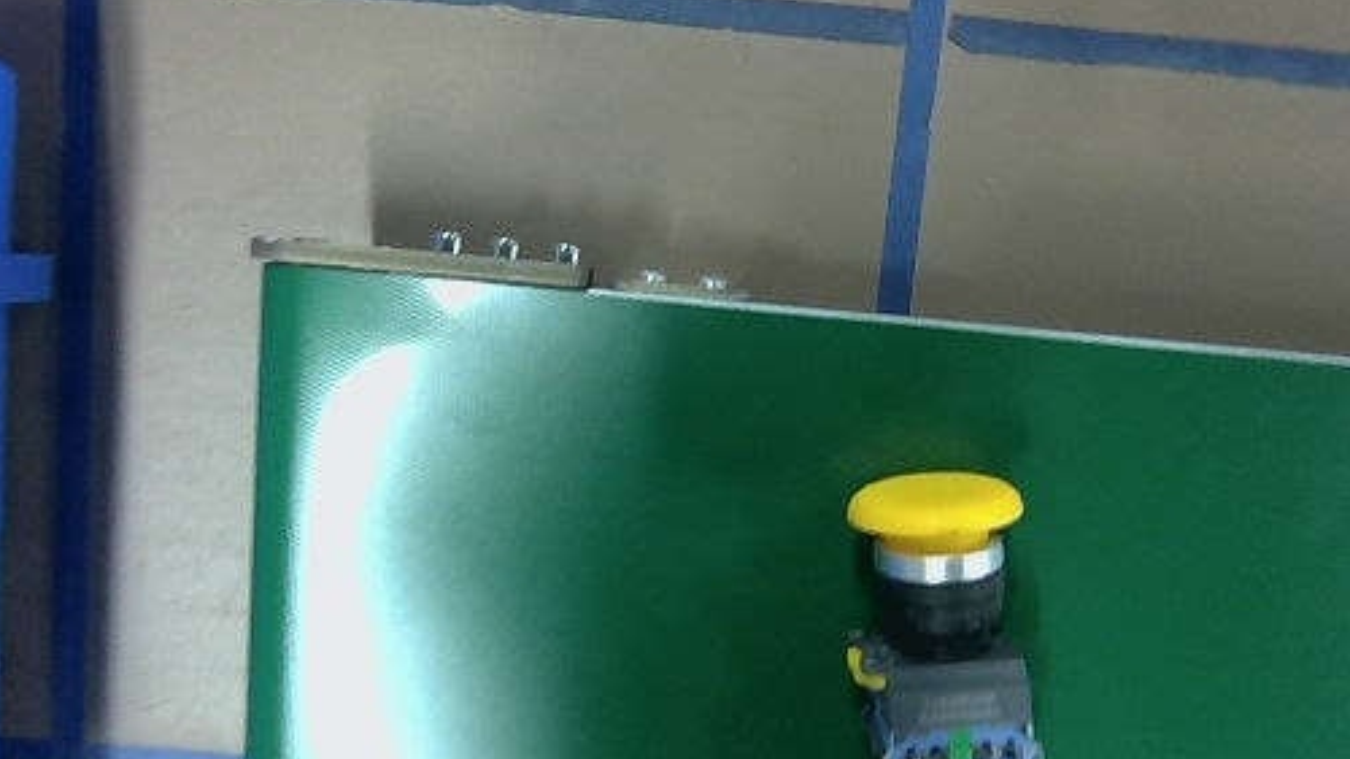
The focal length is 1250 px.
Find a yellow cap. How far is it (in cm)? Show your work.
Pixel: (946, 511)
Opposite edges: (849, 514), (1021, 514)
Apparent size = 1021 - 849 = 172 px
Real size ≈ 4.1 cm
Depth = focal length * real size / apparent size = 1250 * 4.1 / 172 = 29.8 cm
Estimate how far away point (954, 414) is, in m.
0.304
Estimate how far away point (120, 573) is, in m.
0.380
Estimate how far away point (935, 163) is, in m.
0.362
